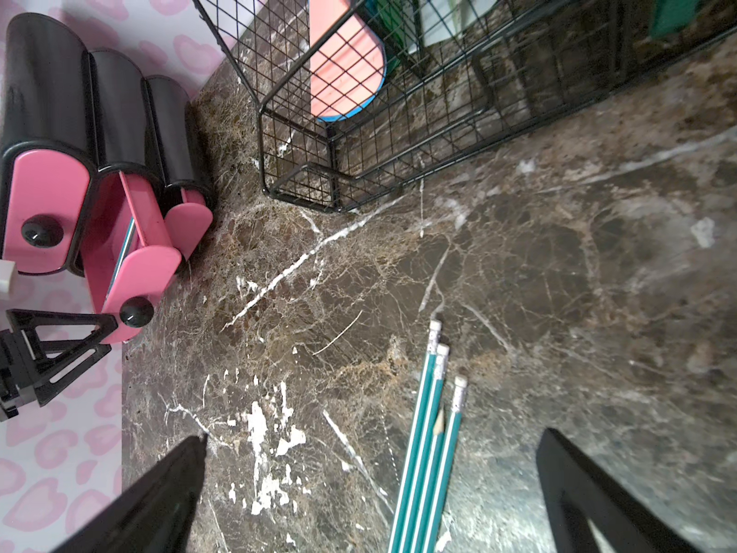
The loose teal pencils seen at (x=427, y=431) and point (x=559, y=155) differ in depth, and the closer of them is point (x=559, y=155).
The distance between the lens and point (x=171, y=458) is 7.8cm.
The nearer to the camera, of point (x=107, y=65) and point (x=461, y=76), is point (x=461, y=76).
